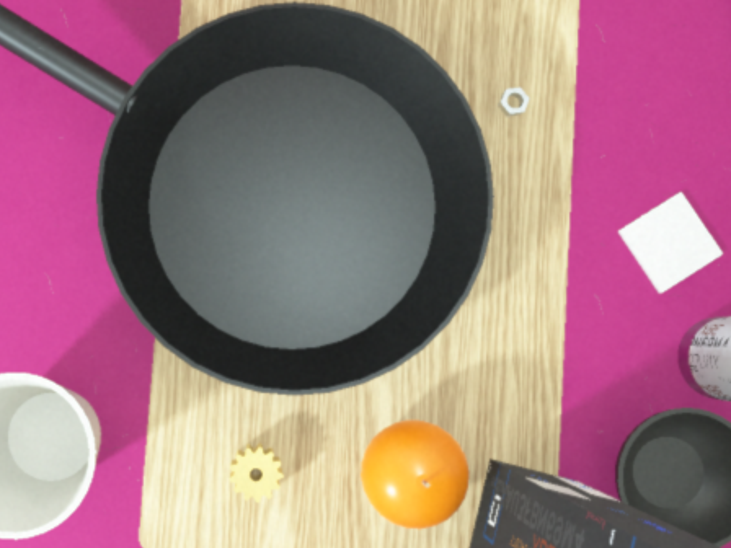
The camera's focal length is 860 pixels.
Looking at this photo, what's the depth of the tile at (669, 242)?
[A] 126.0 cm [B] 270.1 cm [C] 58.8 cm [D] 27.4 cm
Answer: [C]
Check: the gear at (255, 481) nearer than 40 cm to camera?
[A] No [B] Yes
Answer: [A]
How far away does the bowl at (691, 473) sit from the point where this was shot?
[A] 57.8 cm [B] 117.8 cm
Answer: [A]
distance camera the point at (462, 423)
[A] 38.7 cm [B] 18.1 cm [C] 56.6 cm [D] 26.4 cm
Answer: [C]
Depth to the pan at (271, 185), please.
[A] 26.8 cm [B] 6.2 cm [C] 12.9 cm [D] 55.7 cm
Answer: [D]
Please report the distance between the lens and the point at (691, 338).
[A] 57.6 cm [B] 117.6 cm
Answer: [A]
